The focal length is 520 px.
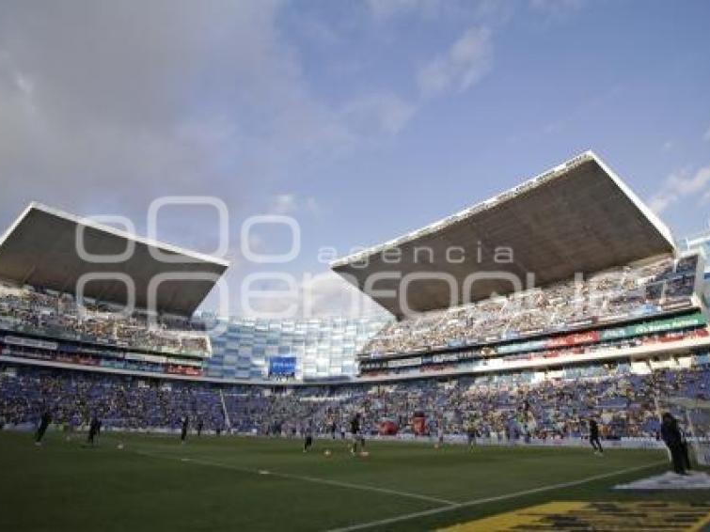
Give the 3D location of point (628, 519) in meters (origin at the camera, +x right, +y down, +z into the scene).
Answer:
(4.22, 3.91, 8.21)

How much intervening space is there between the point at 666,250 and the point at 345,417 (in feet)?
143

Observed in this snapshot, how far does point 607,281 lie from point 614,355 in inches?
397

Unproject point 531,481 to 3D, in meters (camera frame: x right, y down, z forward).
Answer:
(5.10, 6.23, 15.27)

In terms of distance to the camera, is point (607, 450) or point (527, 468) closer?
point (527, 468)

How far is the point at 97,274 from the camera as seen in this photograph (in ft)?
229

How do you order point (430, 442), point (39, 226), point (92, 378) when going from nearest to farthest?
point (430, 442), point (39, 226), point (92, 378)

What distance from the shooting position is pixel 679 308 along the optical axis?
4892 centimetres

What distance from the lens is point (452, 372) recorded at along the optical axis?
6867cm

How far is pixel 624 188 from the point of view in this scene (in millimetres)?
47806

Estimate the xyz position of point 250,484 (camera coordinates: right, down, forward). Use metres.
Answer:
(-2.80, 5.87, 14.02)

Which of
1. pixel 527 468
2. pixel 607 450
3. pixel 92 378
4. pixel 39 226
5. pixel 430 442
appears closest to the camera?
pixel 527 468

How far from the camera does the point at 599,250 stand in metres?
57.6

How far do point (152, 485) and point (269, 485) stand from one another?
2.97 meters

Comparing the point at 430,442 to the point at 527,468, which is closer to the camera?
the point at 527,468

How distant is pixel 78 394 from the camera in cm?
6425

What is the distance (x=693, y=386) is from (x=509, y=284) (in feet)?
91.4

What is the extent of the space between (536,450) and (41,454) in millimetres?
26884

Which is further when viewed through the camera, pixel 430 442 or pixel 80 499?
pixel 430 442

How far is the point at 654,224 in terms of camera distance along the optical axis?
2021 inches

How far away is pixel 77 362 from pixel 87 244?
16756mm

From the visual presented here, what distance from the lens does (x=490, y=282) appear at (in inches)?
2763

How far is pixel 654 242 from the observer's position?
54220mm
